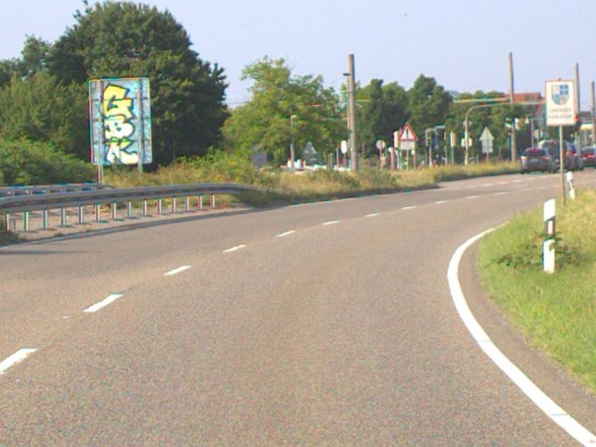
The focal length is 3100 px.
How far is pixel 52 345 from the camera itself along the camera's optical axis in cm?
2383

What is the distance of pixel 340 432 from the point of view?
17027 mm

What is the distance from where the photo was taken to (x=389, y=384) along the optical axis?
20478mm

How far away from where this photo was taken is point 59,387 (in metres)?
19.8

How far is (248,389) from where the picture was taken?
1994 centimetres

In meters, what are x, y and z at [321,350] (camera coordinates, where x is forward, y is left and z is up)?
(23.98, -0.18, -0.98)

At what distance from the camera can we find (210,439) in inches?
657

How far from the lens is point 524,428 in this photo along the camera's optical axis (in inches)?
693

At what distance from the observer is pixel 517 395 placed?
19.7 meters

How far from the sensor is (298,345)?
24561 mm
